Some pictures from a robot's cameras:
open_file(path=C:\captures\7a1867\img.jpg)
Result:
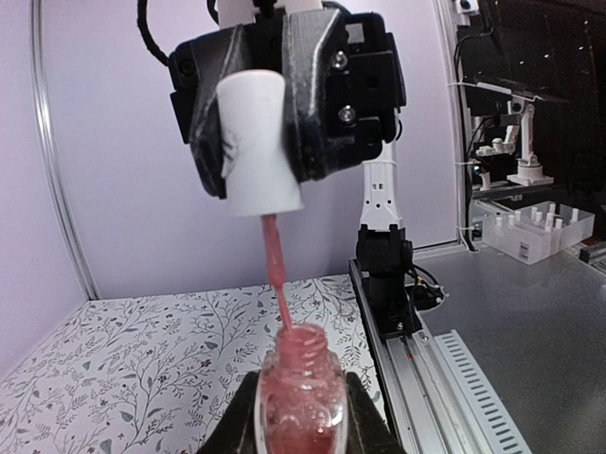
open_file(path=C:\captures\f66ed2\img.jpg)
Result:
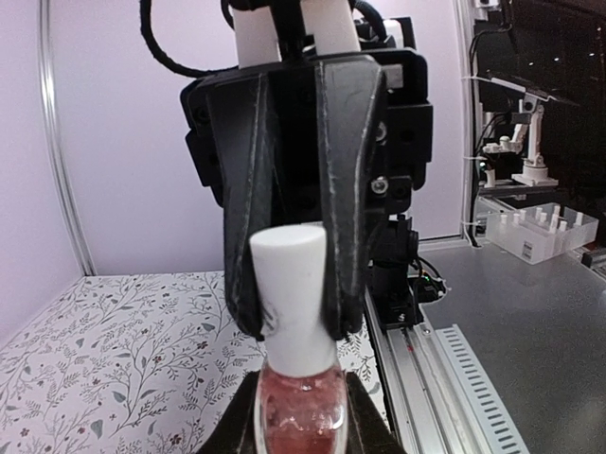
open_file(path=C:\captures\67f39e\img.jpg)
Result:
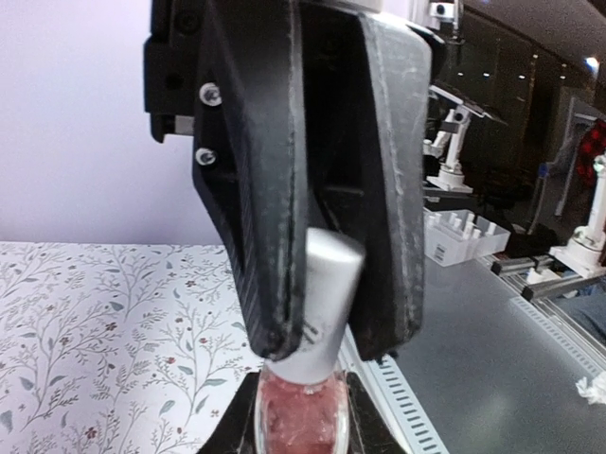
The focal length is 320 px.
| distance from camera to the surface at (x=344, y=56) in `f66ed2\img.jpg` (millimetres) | 112 |
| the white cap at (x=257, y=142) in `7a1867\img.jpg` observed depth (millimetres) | 62 |
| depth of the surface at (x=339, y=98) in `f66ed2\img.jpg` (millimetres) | 86 |
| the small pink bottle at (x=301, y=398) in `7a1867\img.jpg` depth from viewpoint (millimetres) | 65 |
